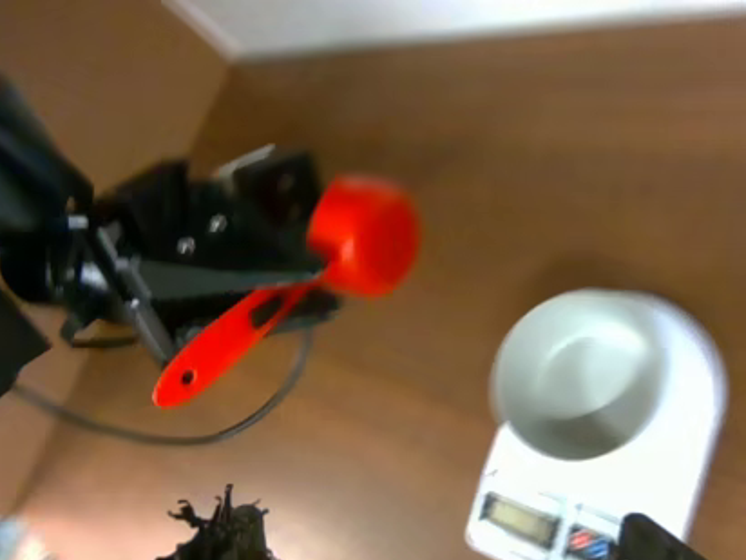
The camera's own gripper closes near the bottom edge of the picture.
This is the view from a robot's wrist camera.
<question>For this frame, decide whether the end effector is aligned with the orange-red scoop near (x=364, y=223) to within 2 centimetres. Write 1 for yes and 0 for no.</question>
<answer>0</answer>
<question>tcp to the orange-red scoop near (x=364, y=223) along the approach axis, how far
Answer in cm. Digits only.</question>
<answer>20.2</answer>
<question>In this image, how far are the gripper's fingertips from the scale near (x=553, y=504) in cm? Digits only.</question>
<answer>36.8</answer>
